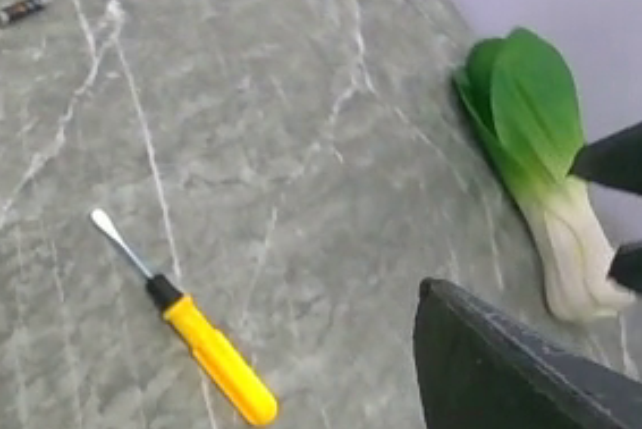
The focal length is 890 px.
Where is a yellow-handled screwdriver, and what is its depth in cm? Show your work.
Pixel: (221, 359)
Opposite edges: (98, 209), (270, 420)
Size in the image = √((270 − 98)² + (420 − 209)²) = 272 px
True size ≈ 15.0 cm
Distance from the camera = focal length × true size ÷ size in the image = 890 × 15.0 ÷ 272 = 49.1 cm
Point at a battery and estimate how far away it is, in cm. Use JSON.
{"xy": [35, 3], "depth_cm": 55.7}
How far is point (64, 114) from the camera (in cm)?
52.6
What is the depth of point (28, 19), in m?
0.548
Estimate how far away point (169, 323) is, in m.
0.488
